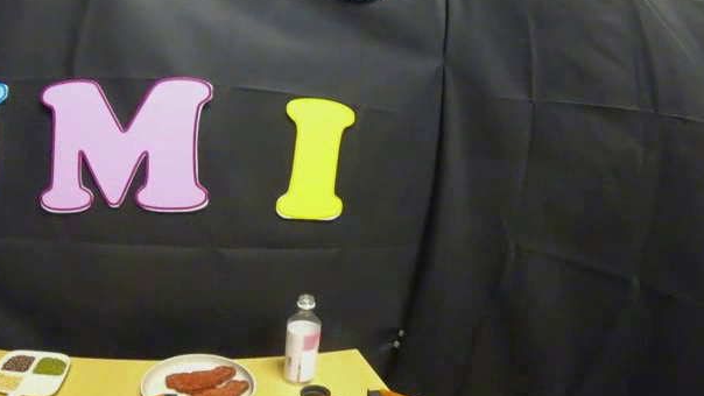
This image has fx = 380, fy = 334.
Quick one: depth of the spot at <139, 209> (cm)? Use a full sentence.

The camera is separated from the spot at <139, 209> by 66.3 centimeters.

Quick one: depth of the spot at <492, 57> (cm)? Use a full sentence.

The camera is separated from the spot at <492, 57> by 94.0 centimeters.

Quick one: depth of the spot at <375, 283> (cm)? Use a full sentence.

The camera is separated from the spot at <375, 283> by 94.0 centimeters.

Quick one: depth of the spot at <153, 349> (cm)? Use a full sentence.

The camera is separated from the spot at <153, 349> by 69.0 centimeters.

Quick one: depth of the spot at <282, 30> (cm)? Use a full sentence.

The camera is separated from the spot at <282, 30> by 77.5 centimeters.

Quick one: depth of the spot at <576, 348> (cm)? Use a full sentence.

The camera is separated from the spot at <576, 348> by 68.3 centimeters.

